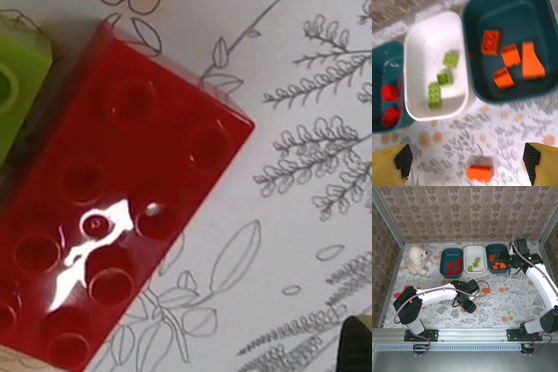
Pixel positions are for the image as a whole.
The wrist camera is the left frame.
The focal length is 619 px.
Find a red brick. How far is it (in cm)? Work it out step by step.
Pixel: (98, 198)
Edges: (22, 164), (162, 259)
Span in pixels = sqrt((162 - 22)^2 + (259 - 164)^2) = 169 px
Actual span: about 3.2 cm
Depth = focal length * actual span / span in pixels = 619 * 3.2 / 169 = 11.7 cm
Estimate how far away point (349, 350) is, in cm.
8.9
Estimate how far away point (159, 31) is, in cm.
12.4
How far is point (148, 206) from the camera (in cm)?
11.4
